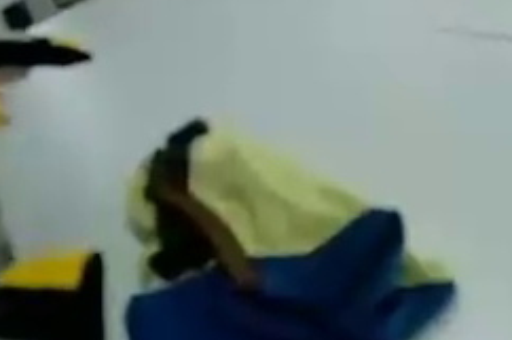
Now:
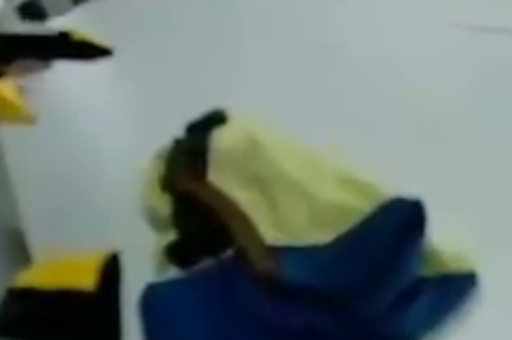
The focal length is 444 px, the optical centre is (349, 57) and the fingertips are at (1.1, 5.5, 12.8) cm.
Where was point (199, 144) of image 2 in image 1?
[181, 155]
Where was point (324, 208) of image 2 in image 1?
[304, 218]
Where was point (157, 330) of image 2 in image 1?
out of view
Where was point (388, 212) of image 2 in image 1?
[366, 222]
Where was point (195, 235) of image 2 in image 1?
[178, 244]
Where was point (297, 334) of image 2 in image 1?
out of view
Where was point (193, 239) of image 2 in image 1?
[176, 249]
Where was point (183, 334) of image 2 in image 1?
out of view
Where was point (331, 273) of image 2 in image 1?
[312, 284]
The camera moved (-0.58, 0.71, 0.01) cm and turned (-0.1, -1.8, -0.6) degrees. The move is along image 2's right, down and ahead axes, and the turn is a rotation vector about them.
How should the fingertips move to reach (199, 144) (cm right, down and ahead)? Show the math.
Match in image 1: (181, 155)
Lens distortion: too large to triangulate
Estimated depth ≈ 34.1 cm
Right of the camera ≈ -12.1 cm
Down from the camera ≈ 7.1 cm
Offset = (right, down, depth) - fingertips = (-12.1, 7.1, 34.1) - (1.1, 5.5, 12.8) = (-13.2, 1.6, 21.3) cm
Would closing now pinch that exact spot? no
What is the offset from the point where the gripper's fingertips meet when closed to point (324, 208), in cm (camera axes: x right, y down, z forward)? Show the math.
Match in image 1: (304, 218)
Lens distortion: small
Corrected for the turn = (304, 218) rotated by (0.1, 1.8, 0.6) degrees = (316, 216)
Parallax in x = 316 - 324 = -8 px, too small to triangulate
Estimated depth ≈ 28.9 cm
Right of the camera ≈ -1.7 cm
Down from the camera ≈ 10.2 cm
Offset = (right, down, depth) - fingertips = (-1.7, 10.2, 28.9) - (1.1, 5.5, 12.8) = (-2.8, 4.7, 16.1) cm
Would closing now pinch that exact spot? no
